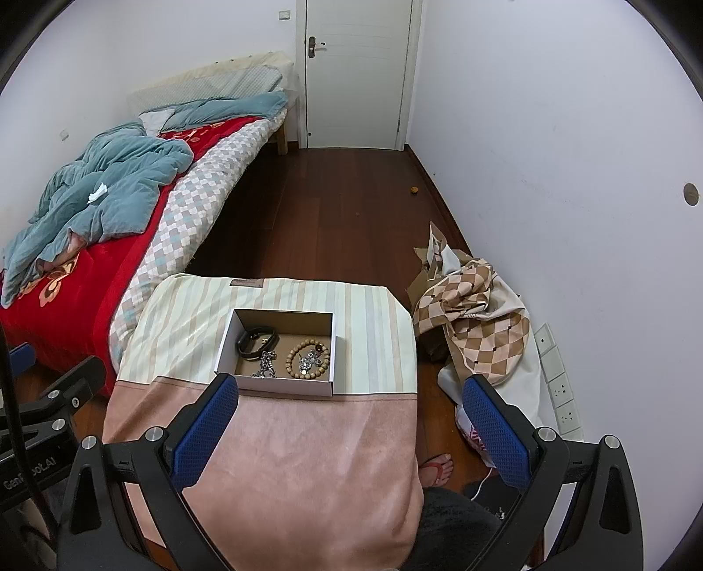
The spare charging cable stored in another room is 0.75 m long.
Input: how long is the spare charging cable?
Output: 0.75 m
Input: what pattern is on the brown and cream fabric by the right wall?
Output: It has a checkered pattern of brown and cream squares.
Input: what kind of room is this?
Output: It looks like a bedroom with a dark wood floor and white walls.
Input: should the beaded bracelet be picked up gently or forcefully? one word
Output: Gently
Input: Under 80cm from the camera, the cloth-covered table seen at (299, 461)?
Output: yep
